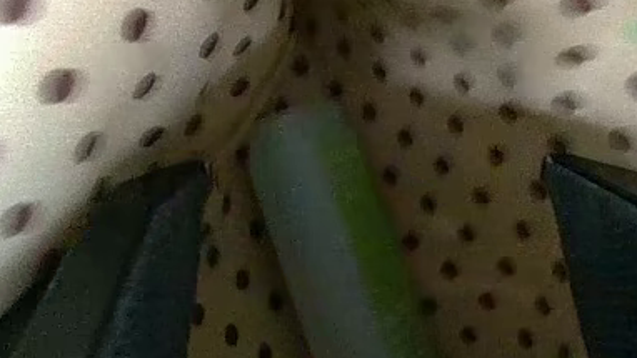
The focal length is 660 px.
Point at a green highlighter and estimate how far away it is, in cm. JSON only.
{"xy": [326, 213], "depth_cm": 12.7}
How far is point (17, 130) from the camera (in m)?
0.07
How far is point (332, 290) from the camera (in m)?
0.12
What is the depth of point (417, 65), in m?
0.12
